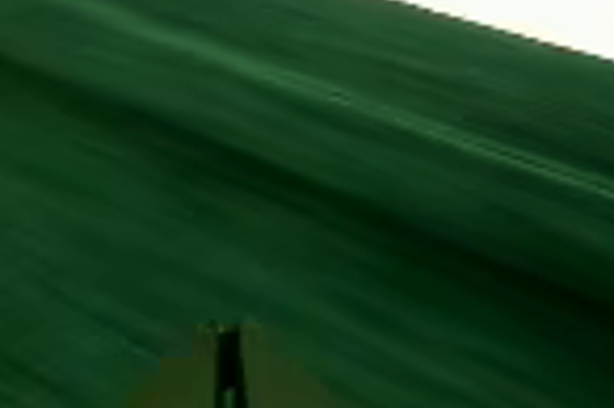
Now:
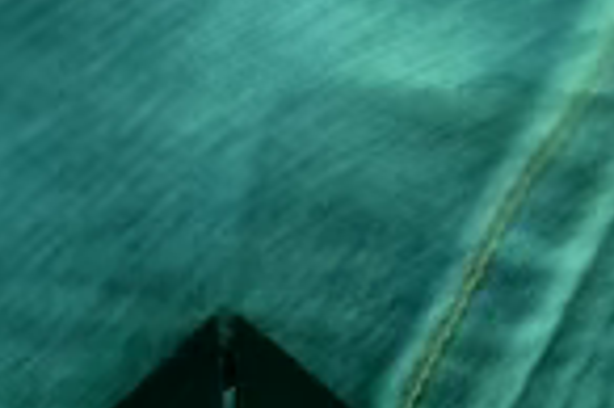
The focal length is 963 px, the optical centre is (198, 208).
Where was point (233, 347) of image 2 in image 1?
on the gripper
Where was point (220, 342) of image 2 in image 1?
on the gripper
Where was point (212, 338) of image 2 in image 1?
on the gripper
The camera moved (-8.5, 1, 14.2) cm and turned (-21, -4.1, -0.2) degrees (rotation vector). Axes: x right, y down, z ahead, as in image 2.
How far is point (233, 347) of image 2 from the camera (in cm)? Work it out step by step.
Same point in image 1: it moves with the camera, so can't triangulate
Depth by eye ≈ 15.1 cm
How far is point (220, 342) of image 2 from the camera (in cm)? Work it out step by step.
Same point in image 1: it moves with the camera, so can't triangulate
Depth by eye ≈ 15.2 cm
